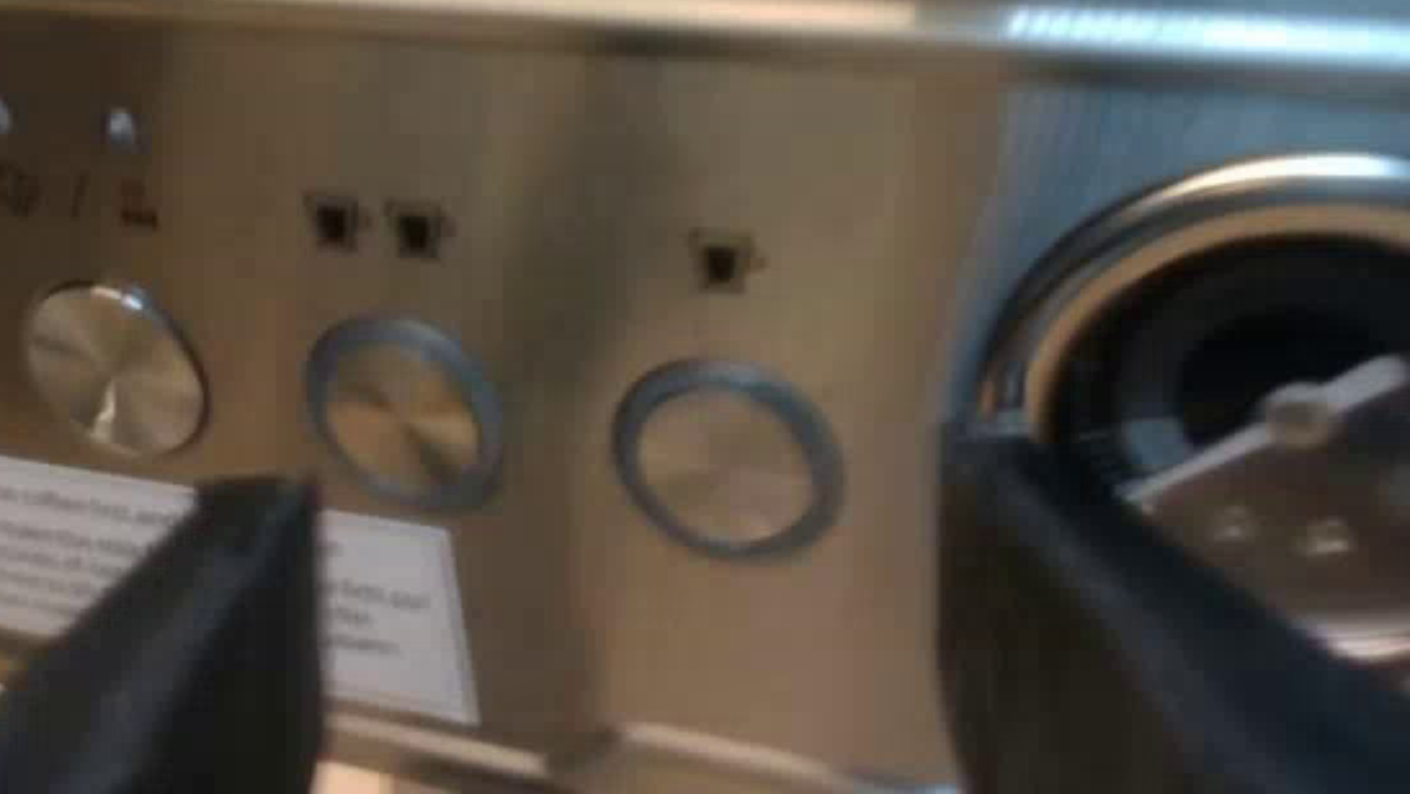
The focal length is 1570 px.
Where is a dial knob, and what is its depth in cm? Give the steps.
Pixel: (114, 364)
Edges: (50, 295), (181, 447)
Size in pixels = √((181 - 50)² + (447 - 295)²) = 201 px
True size ≈ 1.9 cm
Depth = focal length · true size / size in pixels = 1570 · 1.9 / 201 = 14.8 cm
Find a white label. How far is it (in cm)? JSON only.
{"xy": [14, 542], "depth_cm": 16.6}
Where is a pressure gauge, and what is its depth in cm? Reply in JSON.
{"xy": [1243, 382], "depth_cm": 11.6}
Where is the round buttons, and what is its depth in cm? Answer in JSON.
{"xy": [405, 408], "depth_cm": 13.9}
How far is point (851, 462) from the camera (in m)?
0.127
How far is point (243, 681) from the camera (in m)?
0.093
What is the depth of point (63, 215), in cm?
14.1
